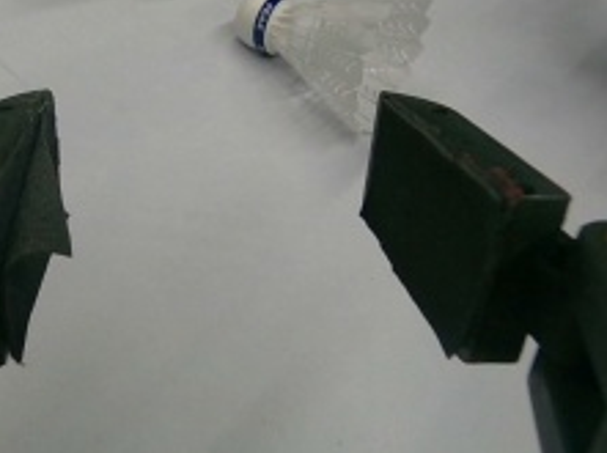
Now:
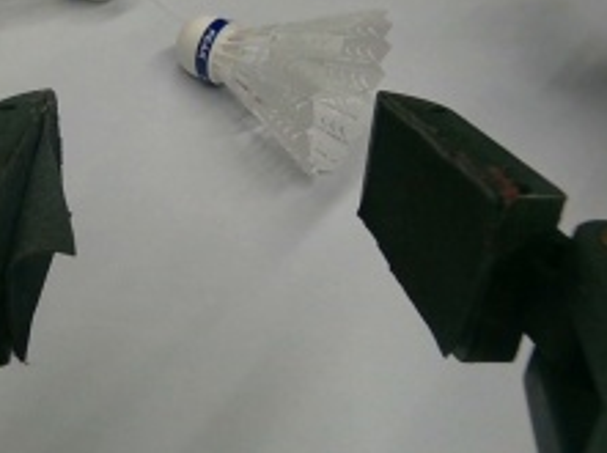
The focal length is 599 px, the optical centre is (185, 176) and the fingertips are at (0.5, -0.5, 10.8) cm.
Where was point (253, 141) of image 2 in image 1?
[303, 104]
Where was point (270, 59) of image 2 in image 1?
[323, 27]
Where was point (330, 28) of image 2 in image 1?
out of view
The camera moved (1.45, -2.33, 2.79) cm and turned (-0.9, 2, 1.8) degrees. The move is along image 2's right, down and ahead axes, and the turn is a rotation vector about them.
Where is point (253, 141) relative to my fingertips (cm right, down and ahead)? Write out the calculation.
Match in image 1: (303, 104)
Lens distortion: small
Corrected for the turn = (303, 104) rotated by (0.9, -2, -1.8) degrees = (279, 92)
Shift in y = 92 - 141 = -49 px
Pixels from centre = 92 - 176 = -84 px
Depth = (focal length × move down - pixels from centre × move ahead) / shift = (599 × (-2.33) - (-84) × 2.79) / (-49) = (-1395.67 - (-234.36)) / (-49) = -1161.31 / (-49) = 23.7 cm
Right of the camera = (x - centre x) × depth / focal length = (253 - 185) × 23.7 / 599 = 2.7 cm
Down from the camera = (y - centre y) × depth / focal length = (141 - 176) × 23.7 / 599 = -1.4 cm
Offset = (right, down, depth) - fingertips = (2.7, -1.4, 23.7) - (0.5, -0.5, 10.8) = (2.2, -0.9, 12.9) cm
Between the fingers? no
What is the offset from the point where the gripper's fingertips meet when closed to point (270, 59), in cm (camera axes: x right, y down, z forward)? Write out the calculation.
Match in image 1: (323, 27)
Lens distortion: small
Corrected for the turn = (323, 27) rotated by (0.9, -2, -1.8) degrees = (297, 14)
Shift in y = 14 - 59 = -45 px
Pixels from centre = 14 - 176 = -162 px
Depth = (focal length × move down - pixels from centre × move ahead) / shift = (599 × (-2.33) - (-162) × 2.79) / (-45) = (-1395.67 - (-451.98)) / (-45) = -943.69 / (-45) = 21.0 cm
Right of the camera = (x - centre x) × depth / focal length = (270 - 185) × 21.0 / 599 = 3.0 cm
Down from the camera = (y - centre y) × depth / focal length = (59 - 176) × 21.0 / 599 = -4.1 cm
Offset = (right, down, depth) - fingertips = (3.0, -4.1, 21.0) - (0.5, -0.5, 10.8) = (2.5, -3.6, 10.2) cm
Between the fingers? no
